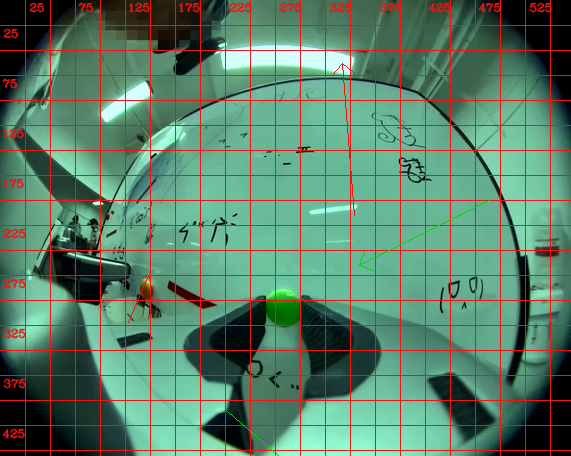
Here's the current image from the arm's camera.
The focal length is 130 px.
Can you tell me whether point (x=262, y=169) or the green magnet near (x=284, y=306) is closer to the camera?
the green magnet near (x=284, y=306)
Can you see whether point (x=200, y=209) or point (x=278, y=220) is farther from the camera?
point (x=200, y=209)
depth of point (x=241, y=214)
146mm
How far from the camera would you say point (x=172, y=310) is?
120mm
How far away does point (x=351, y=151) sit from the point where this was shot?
151mm
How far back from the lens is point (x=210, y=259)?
134mm
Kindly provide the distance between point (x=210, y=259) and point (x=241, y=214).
61mm
